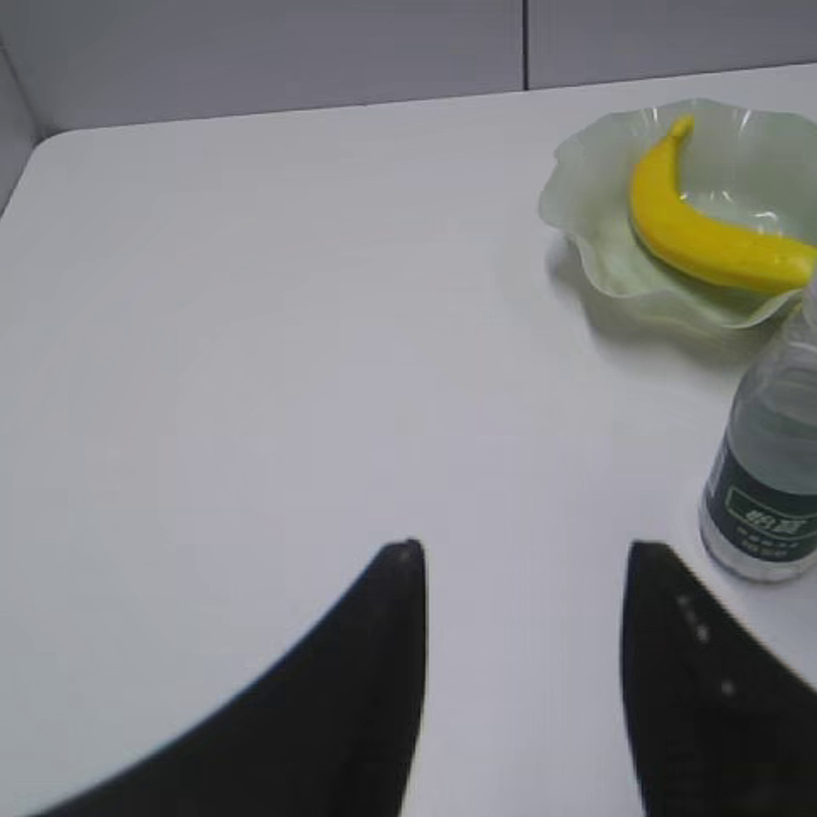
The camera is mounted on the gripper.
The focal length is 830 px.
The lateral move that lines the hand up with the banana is 12.1 cm to the right.
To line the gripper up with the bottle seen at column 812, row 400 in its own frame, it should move 10.7 cm to the right and 4.0 cm down.
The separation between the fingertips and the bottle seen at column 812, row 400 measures 21.2 cm.
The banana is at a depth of 48.8 cm.
